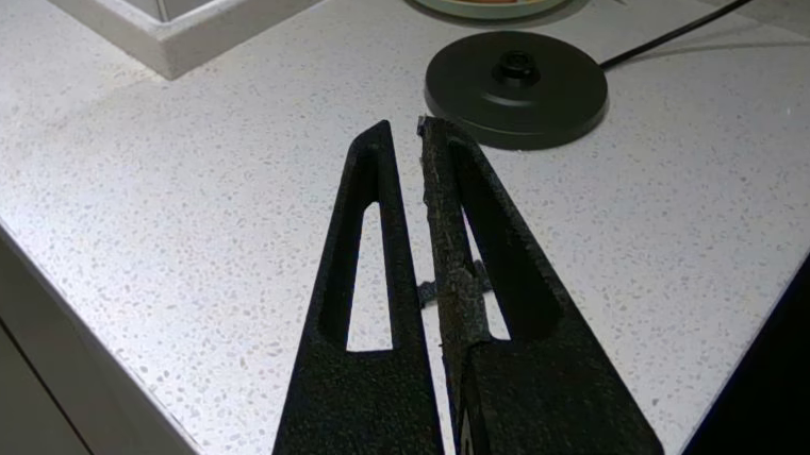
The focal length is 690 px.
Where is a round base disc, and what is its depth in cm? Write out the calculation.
Pixel: (514, 84)
Opposite edges: (426, 90), (607, 90)
Size in pixels = 607 - 426 = 181 px
Actual size ≈ 13.7 cm
Distance = focal length · actual size / size in pixels = 690 · 13.7 / 181 = 52.2 cm
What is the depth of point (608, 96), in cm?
54.0
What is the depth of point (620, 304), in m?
0.394
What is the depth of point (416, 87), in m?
0.559
